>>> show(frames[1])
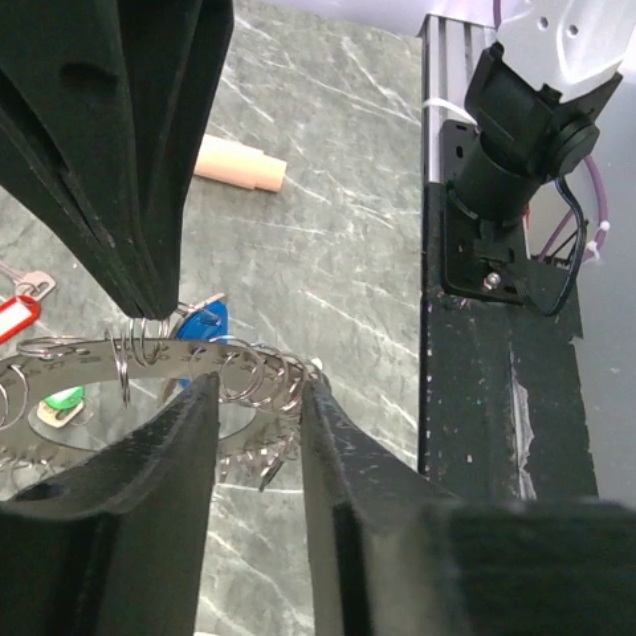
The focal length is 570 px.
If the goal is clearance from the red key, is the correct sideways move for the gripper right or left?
right
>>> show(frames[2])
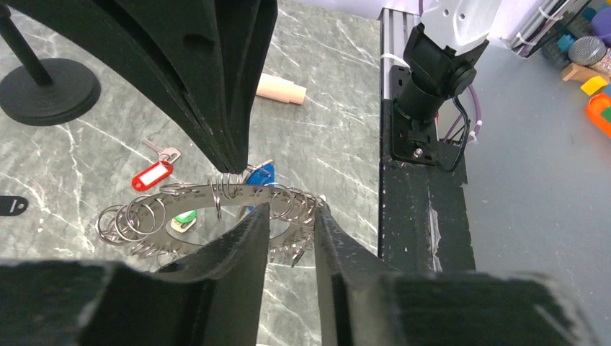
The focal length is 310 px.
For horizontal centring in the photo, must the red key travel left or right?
right
